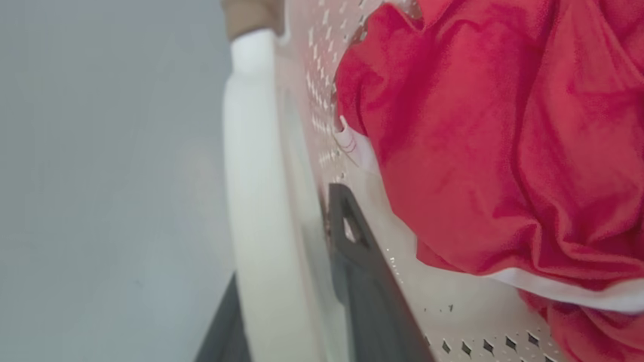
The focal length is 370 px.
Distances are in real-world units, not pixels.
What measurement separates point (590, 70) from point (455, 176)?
2.85 inches

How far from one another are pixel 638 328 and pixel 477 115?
10.4 centimetres

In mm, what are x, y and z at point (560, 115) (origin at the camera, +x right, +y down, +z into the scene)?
(101, -28, 154)

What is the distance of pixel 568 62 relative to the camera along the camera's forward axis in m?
0.15

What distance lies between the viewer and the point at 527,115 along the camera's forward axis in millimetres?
160

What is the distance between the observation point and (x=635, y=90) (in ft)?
0.49

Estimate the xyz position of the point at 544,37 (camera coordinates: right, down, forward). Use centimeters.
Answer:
(10.1, -6.5, 16.1)

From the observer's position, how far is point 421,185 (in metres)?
0.17

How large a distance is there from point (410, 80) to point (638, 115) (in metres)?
0.10

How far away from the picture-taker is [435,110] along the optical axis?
0.541 feet

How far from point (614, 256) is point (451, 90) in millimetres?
97

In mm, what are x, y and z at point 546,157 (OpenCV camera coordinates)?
(98, -10, 160)

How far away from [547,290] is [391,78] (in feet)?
0.39

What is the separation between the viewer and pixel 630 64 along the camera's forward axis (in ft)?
0.48

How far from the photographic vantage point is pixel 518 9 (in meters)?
0.16

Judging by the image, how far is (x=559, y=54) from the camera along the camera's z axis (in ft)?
0.50

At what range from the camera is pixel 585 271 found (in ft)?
0.52

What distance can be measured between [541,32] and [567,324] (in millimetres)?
133
